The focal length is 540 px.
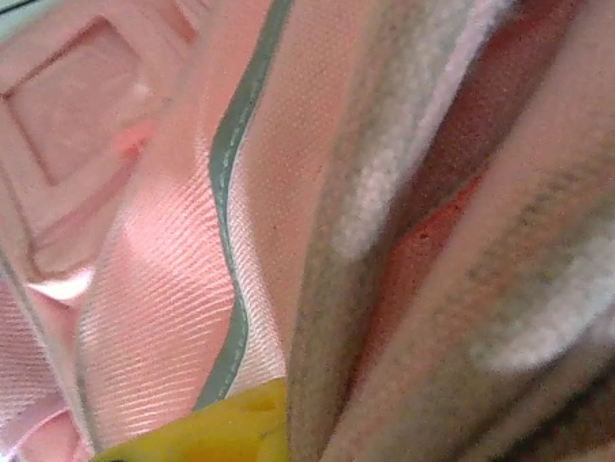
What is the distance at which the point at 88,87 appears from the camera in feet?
0.945

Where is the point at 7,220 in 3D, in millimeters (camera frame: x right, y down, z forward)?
(-150, -5, 269)

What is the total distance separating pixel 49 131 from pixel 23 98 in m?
0.024

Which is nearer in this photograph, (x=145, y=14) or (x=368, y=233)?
(x=368, y=233)

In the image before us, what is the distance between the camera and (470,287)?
55 mm

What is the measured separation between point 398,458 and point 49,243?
251 mm

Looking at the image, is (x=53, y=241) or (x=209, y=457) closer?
(x=209, y=457)

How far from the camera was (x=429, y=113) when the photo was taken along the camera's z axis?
5.9 centimetres

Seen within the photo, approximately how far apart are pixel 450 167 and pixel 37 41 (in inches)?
11.62

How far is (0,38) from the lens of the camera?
0.339 meters

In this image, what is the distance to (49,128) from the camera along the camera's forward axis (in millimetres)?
284

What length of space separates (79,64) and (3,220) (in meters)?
0.093

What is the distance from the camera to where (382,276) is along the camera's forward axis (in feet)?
0.217

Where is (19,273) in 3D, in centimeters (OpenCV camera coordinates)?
(-14.0, 2.1, 26.3)

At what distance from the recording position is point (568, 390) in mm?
54

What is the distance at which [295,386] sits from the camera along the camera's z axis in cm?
7.0

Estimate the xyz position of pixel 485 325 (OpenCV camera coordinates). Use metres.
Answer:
(0.018, 0.009, 0.053)

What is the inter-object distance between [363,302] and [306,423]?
0.064ft

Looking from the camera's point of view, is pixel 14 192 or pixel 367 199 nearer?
pixel 367 199

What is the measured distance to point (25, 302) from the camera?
261 mm
